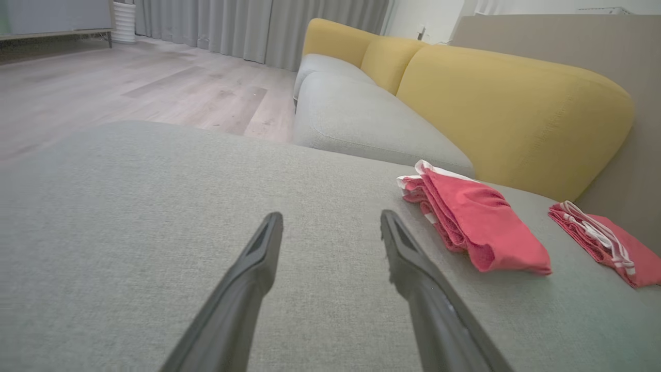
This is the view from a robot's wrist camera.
Question: Estimate the distance from the camera to the point at 552,328. In m, please.
Answer: 0.249 m.

Question: Estimate the depth separation of the point at 452,122 relative to the yellow backrest at 510,109. In m, please.
Answer: 0.265 m.

Question: Check if the point at 584,259 is closer to camera than the point at 297,308.
Answer: No.

Question: How much depth separates the point at 285,249 from the point at 564,168 in m?
Answer: 0.462 m.

